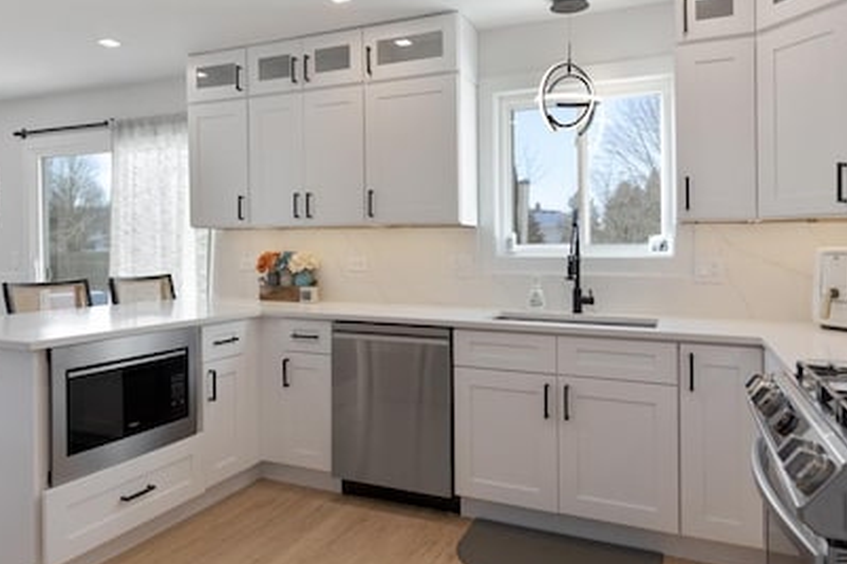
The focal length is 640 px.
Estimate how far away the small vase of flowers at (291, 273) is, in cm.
380.9
